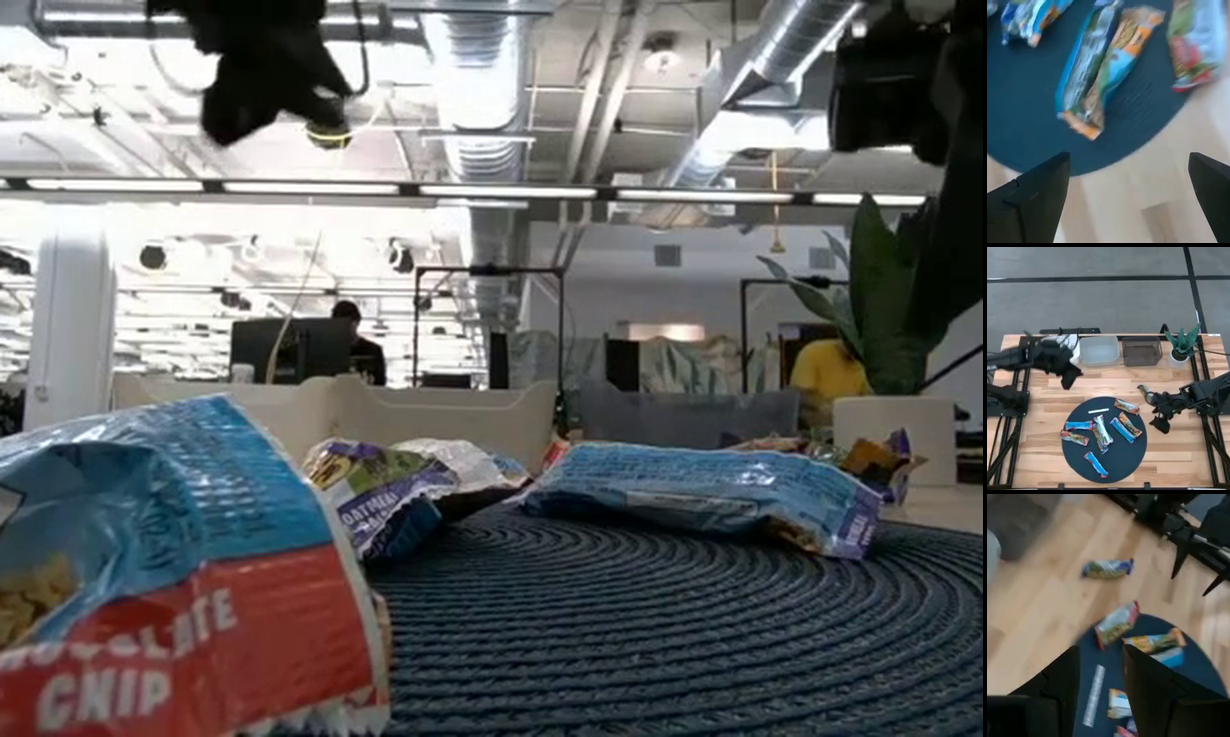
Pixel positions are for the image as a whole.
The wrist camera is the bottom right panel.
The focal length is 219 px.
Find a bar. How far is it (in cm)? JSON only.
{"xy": [1116, 624], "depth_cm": 40.0}
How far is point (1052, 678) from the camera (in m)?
0.070
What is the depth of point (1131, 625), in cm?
41.7
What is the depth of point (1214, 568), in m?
0.629
